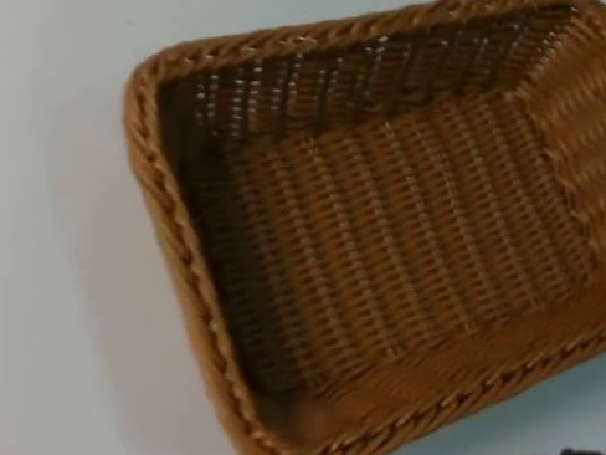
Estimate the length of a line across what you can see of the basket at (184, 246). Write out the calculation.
Physical span ≈ 20.4 cm
Edge pixels: (355, 18), (487, 405)
Span in the image = √((487 − 355)² + (405 − 18)²) = 409 px
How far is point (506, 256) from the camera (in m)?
0.449
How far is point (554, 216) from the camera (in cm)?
46.9
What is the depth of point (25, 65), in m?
0.403
